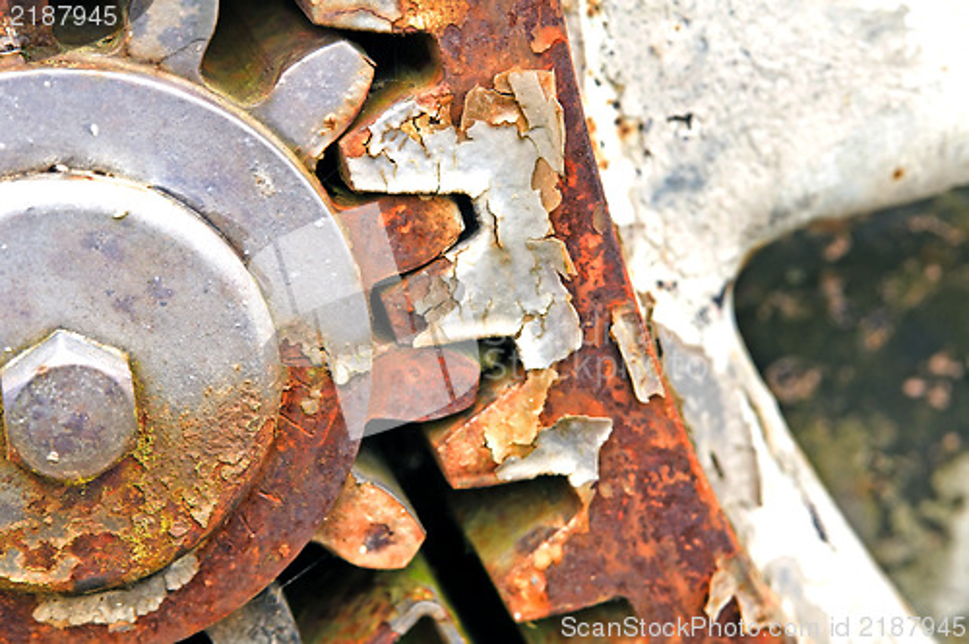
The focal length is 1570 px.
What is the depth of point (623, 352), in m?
0.409
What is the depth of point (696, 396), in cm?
45.2
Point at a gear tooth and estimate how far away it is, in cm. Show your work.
Location: (312, 99)
Edges: (283, 140), (355, 47)
Span in the image = sqrt((355 - 283)**2 + (140 - 47)**2) = 118 px
True span ~ 2.8 cm
Depth = focal length * true span / span in the image = 1570 * 2.8 / 118 = 37.3 cm
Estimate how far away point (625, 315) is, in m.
0.408
